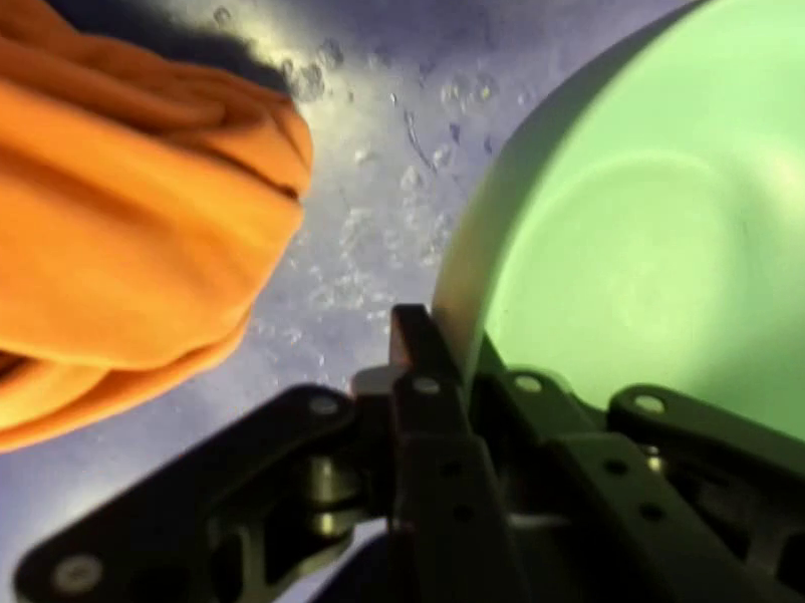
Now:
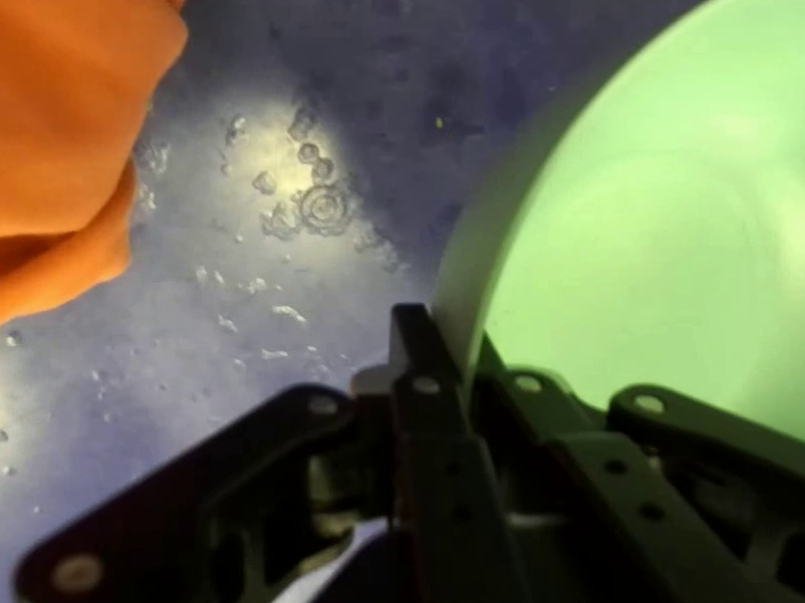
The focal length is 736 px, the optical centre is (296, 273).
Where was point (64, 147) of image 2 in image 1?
[237, 299]
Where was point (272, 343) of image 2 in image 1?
[298, 375]
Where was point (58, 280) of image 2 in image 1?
[210, 362]
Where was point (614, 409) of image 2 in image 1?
on the gripper
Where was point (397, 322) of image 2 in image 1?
on the gripper
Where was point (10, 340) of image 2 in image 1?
hidden
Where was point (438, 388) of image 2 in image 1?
on the gripper
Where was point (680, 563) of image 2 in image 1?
on the gripper
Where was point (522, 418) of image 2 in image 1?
on the gripper
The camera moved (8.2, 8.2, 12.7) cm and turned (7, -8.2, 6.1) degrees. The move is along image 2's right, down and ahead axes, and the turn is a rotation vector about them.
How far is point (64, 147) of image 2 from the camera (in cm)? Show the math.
Match in image 1: (237, 299)
Lens distortion: small
Without the rotation = (237, 299) rotated by (-7, 8.2, -6.1) degrees = (350, 390)
Disparity in x = 350 - 64 = 286 px
Pixels from centre = 350 - 296 = 54 px
Depth = (focal length * move right - pixels from centre * move ahead) / disparity = (736 * 8.2 - 54 * 12.7) / 286 = (6035.2 - 685.8) / 286 = 5349.4 / 286 = 18.7 cm
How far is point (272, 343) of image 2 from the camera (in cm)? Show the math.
Match in image 1: (298, 375)
Lens distortion: small
Without the rotation = (298, 375) rotated by (-7, 8.2, -6.1) degrees = (422, 464)
Disparity in x = 422 - 272 = 150 px
Pixels from centre = 422 - 296 = 126 px
Depth = (focal length * move right - pixels from centre * move ahead) / disparity = (736 * 8.2 - 126 * 12.7) / 150 = (6035.2 - 1600.2) / 150 = 4435 / 150 = 29.6 cm
